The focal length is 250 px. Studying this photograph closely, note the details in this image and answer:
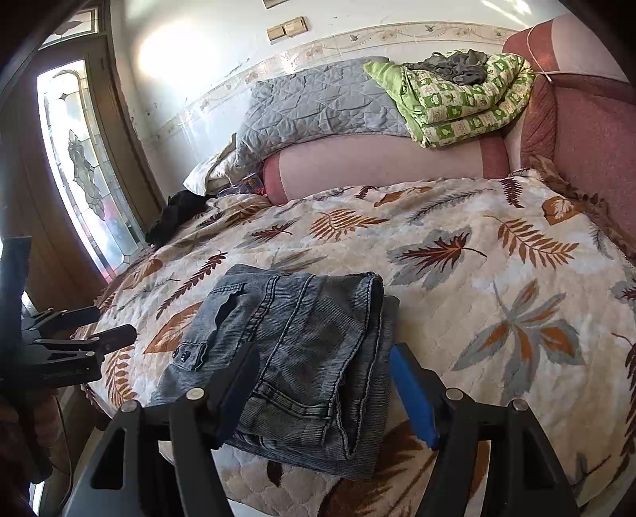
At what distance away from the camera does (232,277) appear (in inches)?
11.94

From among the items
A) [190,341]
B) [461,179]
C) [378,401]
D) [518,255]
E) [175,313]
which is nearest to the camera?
[378,401]

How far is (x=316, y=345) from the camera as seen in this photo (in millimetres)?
210

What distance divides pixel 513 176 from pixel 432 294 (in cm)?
53.8

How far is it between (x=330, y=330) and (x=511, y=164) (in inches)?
29.19

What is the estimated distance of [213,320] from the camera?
25.2 centimetres

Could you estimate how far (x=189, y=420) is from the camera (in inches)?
2.37

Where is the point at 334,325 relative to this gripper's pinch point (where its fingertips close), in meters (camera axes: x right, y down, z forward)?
(0.010, 0.005, 0.096)

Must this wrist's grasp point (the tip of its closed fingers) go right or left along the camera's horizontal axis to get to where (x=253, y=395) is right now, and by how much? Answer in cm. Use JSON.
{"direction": "left", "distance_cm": 5.6}

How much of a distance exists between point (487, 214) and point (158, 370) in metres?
0.595

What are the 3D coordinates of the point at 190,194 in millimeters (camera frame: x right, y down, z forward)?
(-548, -359, 863)

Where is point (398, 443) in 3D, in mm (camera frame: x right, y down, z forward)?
(59, 127, 153)

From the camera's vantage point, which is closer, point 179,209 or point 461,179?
point 461,179

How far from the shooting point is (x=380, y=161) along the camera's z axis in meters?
0.619

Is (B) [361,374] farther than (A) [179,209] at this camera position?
No

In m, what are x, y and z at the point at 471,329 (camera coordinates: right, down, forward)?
(0.150, 0.049, 0.212)

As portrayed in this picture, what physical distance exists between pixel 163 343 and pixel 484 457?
430 millimetres

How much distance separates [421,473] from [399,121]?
2.311 feet

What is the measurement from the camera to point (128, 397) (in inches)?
10.23

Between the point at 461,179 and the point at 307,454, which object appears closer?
the point at 307,454

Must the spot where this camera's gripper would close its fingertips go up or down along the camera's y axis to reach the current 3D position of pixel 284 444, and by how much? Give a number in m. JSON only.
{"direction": "down", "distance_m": 0.082}

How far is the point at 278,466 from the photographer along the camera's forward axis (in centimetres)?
16.4

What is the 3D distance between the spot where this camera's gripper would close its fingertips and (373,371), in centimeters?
8.0

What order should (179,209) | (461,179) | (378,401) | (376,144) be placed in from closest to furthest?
(378,401) → (461,179) → (376,144) → (179,209)

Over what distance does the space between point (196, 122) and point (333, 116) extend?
846 mm

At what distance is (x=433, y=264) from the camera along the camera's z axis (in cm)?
31.6

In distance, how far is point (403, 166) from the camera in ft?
1.972
